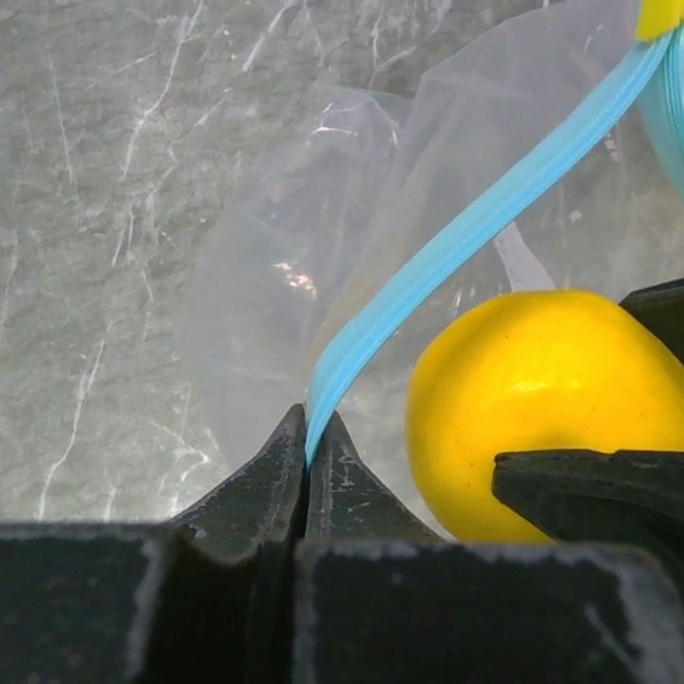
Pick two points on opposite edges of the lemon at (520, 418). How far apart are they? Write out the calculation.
Real size ≈ 6.7 cm
Endpoints: (414, 479), (657, 340)
Size in pixels = √((657 − 414)² + (479 − 340)²) = 280 px
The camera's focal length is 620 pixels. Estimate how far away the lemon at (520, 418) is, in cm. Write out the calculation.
Distance from the camera = focal length × real size / size in pixels = 620 × 6.7 / 280 = 14.8 cm
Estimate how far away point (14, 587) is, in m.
0.032
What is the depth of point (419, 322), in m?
0.396
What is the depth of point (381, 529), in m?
0.078
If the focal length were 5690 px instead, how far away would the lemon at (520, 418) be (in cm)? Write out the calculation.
Distance from the camera = focal length × real size / size in pixels = 5690 × 6.7 / 280 = 136.2 cm
